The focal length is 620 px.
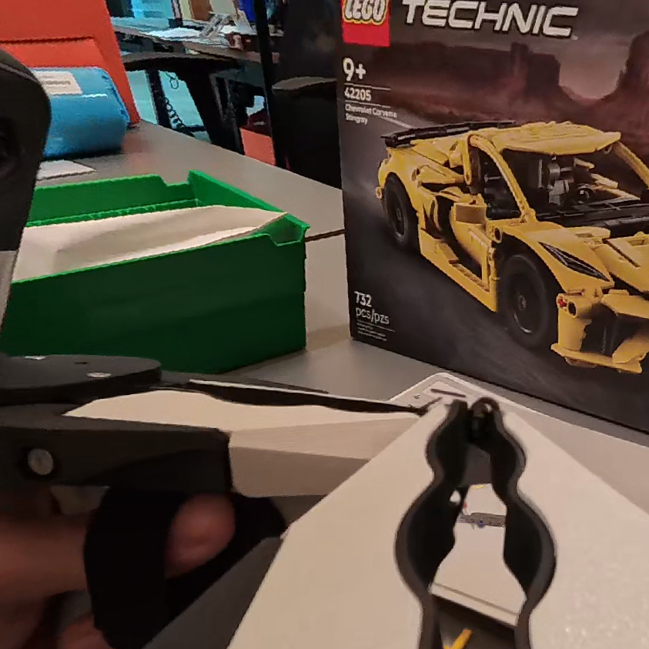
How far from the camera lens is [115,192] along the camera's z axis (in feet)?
2.154

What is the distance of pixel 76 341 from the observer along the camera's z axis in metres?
0.463

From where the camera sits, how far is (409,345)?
0.529 metres

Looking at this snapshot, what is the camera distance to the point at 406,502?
0.322 feet

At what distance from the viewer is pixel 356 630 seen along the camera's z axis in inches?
2.89

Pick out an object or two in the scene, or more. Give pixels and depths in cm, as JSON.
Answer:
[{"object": "table", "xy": [319, 359], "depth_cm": 54.3}, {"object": "green bin", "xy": [158, 293], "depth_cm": 47.7}]
